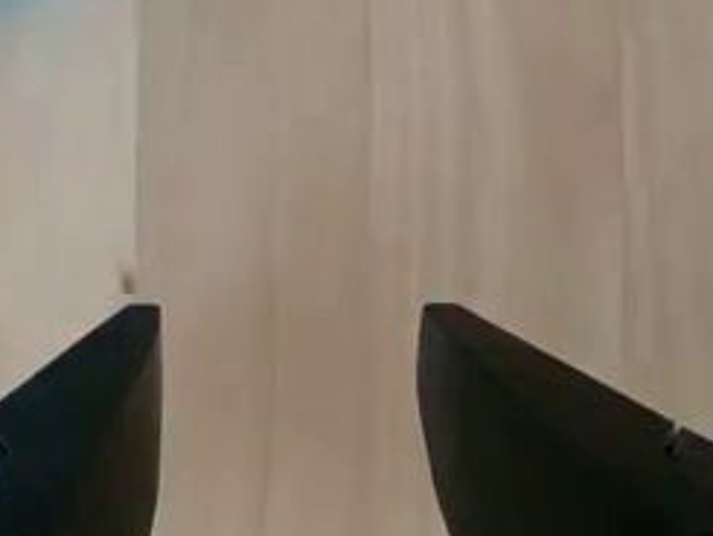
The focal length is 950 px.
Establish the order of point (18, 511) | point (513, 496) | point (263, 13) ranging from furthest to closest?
point (263, 13)
point (513, 496)
point (18, 511)

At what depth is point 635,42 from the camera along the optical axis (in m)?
0.19

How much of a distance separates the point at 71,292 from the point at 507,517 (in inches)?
4.83

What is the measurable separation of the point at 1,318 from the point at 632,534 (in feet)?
0.49

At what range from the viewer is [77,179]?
0.19 meters

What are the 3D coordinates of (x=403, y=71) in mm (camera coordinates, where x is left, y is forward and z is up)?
(-8, 187, 39)

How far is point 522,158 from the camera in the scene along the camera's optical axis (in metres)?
0.19

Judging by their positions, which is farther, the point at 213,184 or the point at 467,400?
the point at 213,184

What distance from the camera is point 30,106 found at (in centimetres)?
18.6

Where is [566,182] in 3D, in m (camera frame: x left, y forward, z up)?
(-0.039, 0.189, 0.017)

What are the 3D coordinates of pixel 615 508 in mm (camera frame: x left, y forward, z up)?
(-18, 71, -17)

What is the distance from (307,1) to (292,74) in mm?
15

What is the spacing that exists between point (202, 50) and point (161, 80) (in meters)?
0.01

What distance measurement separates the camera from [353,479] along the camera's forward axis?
190 millimetres

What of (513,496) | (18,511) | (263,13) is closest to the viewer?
(18,511)

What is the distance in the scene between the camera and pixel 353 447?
0.621 feet

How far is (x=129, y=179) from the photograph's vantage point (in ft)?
0.61

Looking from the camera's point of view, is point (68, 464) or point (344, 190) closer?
point (68, 464)

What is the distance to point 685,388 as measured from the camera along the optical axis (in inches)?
7.50

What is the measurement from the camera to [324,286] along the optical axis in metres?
0.19

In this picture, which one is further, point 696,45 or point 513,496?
point 696,45

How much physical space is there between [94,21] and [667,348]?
12.9cm

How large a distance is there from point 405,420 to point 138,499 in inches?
4.24
